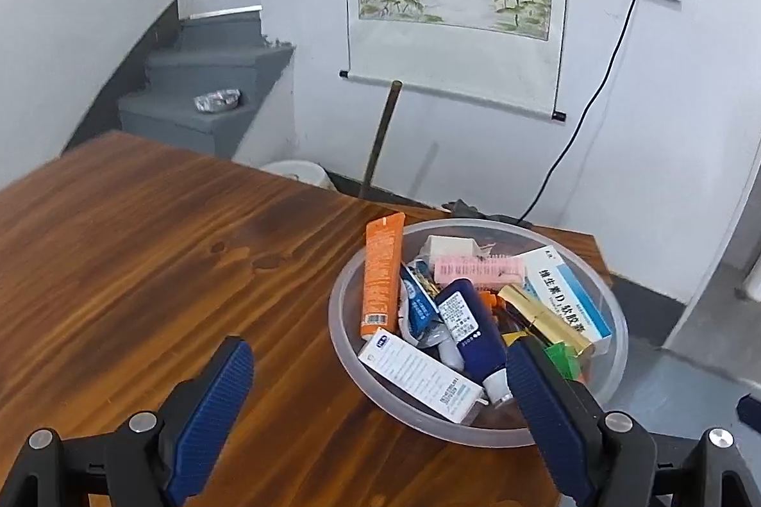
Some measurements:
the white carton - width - 2.5 centimeters
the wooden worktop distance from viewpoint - 31.2 centimeters
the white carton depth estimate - 20.9 centimeters
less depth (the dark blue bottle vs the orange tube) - The dark blue bottle
